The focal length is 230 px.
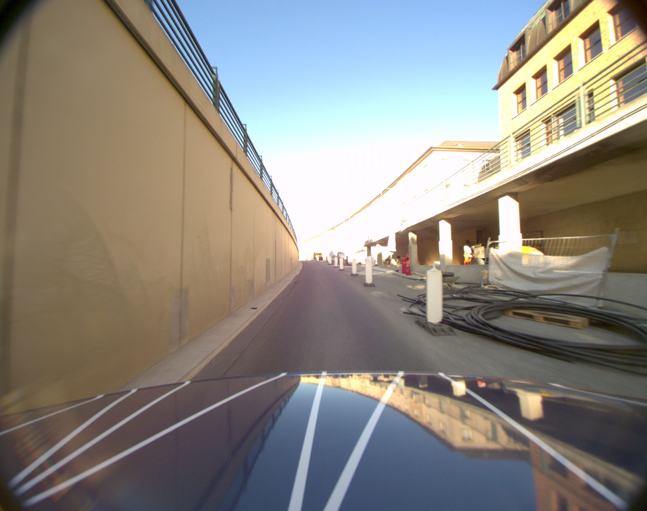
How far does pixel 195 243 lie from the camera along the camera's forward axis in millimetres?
4105

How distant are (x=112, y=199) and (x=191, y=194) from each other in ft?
5.05

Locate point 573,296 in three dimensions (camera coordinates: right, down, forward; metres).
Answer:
(6.48, 1.00, 5.92)

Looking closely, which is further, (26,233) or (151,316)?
(151,316)

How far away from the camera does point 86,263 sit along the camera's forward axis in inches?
86.8

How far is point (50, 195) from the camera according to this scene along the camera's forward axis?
1.91 meters

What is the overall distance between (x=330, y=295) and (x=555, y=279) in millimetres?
6944

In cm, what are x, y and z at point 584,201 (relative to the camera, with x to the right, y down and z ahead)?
(1019, -223, 891)

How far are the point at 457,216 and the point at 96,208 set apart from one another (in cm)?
1265

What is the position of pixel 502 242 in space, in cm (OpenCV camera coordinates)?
(641, -55, 819)

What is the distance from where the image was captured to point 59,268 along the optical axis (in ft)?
6.49

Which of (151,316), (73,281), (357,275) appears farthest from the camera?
(357,275)

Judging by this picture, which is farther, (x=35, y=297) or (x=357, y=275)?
(x=357, y=275)

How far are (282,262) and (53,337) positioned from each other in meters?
12.0

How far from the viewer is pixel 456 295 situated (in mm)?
7980

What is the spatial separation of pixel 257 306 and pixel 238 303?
1.00m

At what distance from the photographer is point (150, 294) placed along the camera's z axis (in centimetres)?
302

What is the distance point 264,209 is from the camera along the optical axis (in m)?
9.25

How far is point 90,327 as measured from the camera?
88.6 inches

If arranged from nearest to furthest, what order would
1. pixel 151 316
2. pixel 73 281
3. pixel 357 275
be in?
pixel 73 281
pixel 151 316
pixel 357 275

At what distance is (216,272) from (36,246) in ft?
10.2

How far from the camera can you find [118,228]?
2.55 meters

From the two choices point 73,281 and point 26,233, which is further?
point 73,281
